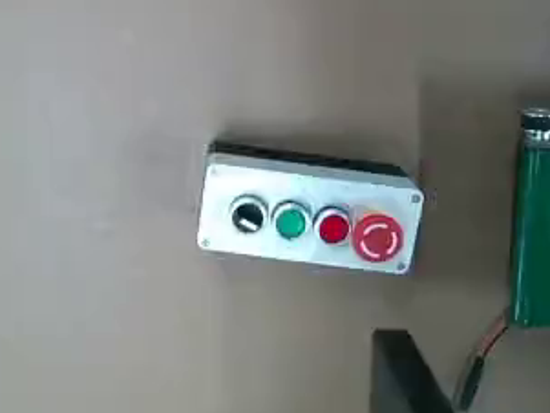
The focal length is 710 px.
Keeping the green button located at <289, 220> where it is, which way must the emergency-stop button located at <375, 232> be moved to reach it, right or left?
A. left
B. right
A.
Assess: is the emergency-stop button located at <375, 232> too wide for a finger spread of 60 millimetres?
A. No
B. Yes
A.
